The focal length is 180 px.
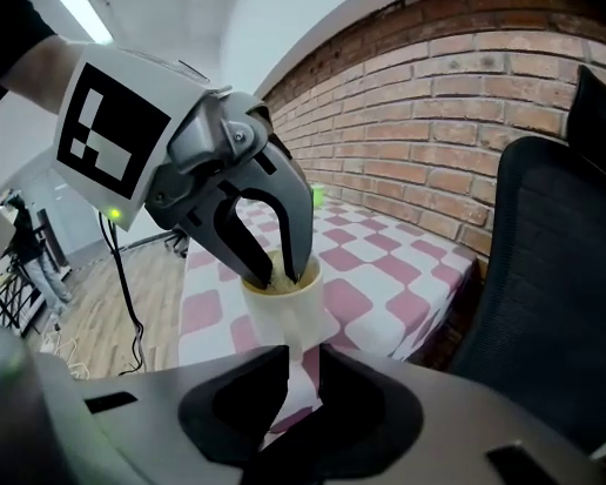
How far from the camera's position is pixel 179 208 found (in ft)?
0.372

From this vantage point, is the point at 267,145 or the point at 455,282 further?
the point at 455,282

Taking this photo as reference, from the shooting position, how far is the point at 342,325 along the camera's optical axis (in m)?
0.216

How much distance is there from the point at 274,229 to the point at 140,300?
198.1 centimetres

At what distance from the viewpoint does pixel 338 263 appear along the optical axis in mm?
352

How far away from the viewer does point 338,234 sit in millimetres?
488

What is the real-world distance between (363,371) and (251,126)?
14.4 cm

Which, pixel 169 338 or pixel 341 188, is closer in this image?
pixel 341 188

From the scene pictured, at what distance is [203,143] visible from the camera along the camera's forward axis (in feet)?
0.229

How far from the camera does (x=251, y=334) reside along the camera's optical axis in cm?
21.0

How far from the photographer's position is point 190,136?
0.068 m

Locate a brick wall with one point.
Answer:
(453, 96)

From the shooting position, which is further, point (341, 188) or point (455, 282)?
point (341, 188)

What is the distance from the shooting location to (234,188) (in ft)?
0.387

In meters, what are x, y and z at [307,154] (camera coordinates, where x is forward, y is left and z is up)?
(0.993, -0.024, 0.518)

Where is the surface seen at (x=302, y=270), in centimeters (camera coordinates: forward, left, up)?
(15.4, 0.1, -2.5)

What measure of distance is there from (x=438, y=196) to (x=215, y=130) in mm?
545

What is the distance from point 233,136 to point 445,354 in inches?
28.41
